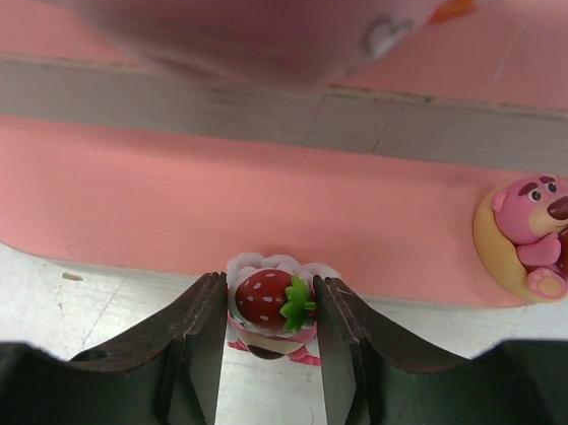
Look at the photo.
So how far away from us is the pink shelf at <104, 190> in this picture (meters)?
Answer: Roughly 0.212 meters.
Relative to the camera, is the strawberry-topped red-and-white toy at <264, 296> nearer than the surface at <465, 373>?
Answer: Nope.
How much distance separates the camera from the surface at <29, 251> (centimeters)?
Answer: Roughly 20.1 centimeters.
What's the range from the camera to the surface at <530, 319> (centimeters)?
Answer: Roughly 22.8 centimeters.
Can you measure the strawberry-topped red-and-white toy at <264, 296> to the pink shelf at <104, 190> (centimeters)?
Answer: Roughly 13.1 centimeters.
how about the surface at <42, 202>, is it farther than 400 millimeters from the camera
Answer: Nope.
